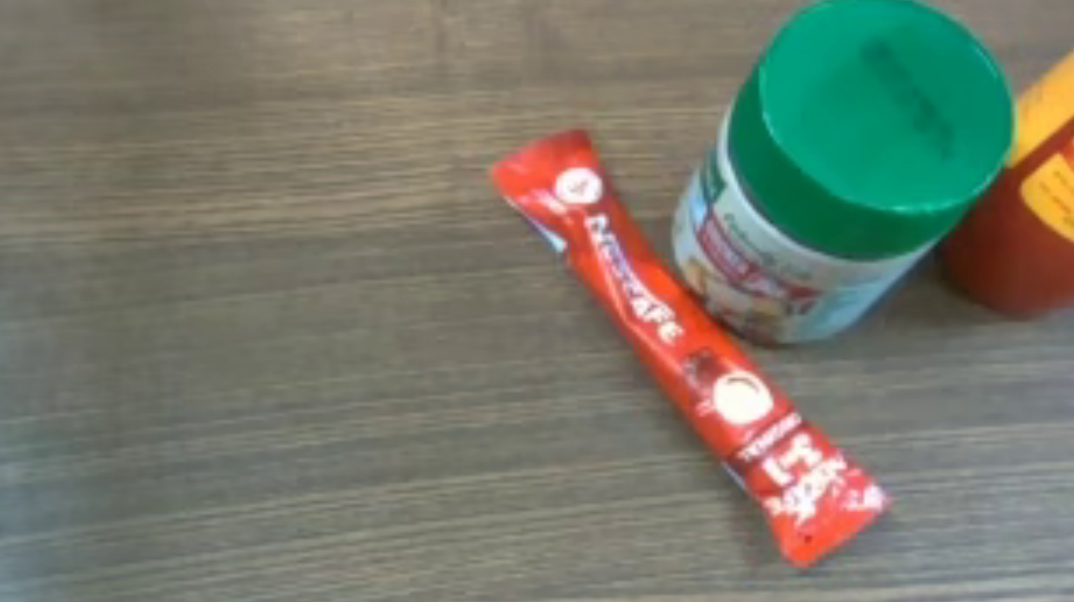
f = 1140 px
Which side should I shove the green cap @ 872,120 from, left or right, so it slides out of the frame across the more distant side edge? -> right
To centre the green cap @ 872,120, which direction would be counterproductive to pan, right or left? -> left
